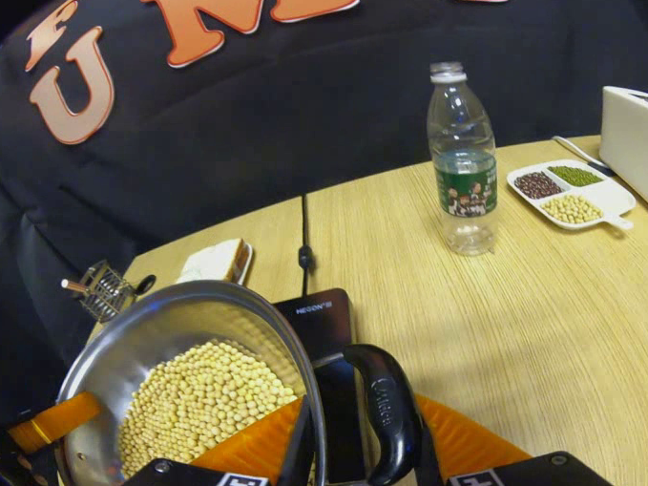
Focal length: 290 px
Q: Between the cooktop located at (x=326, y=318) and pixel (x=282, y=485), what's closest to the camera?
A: Pixel (x=282, y=485).
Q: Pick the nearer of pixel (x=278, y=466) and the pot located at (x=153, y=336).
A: Pixel (x=278, y=466).
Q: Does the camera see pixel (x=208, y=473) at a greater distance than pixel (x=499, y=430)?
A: No.
